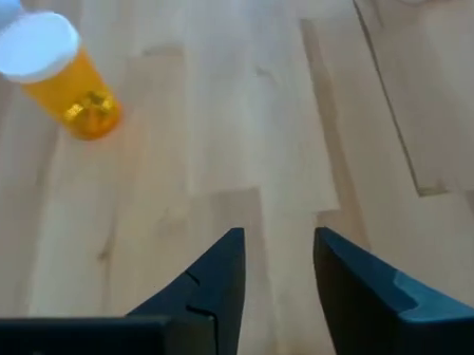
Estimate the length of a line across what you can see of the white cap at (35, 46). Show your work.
True size: about 4.3 cm
Edges: (1, 72), (69, 22)
Size in pixels = sqrt((69 - 1)^2 + (72 - 22)^2) = 84 px
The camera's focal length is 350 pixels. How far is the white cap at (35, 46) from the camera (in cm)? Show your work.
Distance = focal length * true size / size in pixels = 350 * 4.3 / 84 = 17.9 cm
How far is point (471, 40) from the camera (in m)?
0.233
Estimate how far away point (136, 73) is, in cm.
25.3
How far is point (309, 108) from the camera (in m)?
0.223
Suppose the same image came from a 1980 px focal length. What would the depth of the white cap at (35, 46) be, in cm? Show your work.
Distance = focal length * true size / size in pixels = 1980 * 4.3 / 84 = 101.4 cm
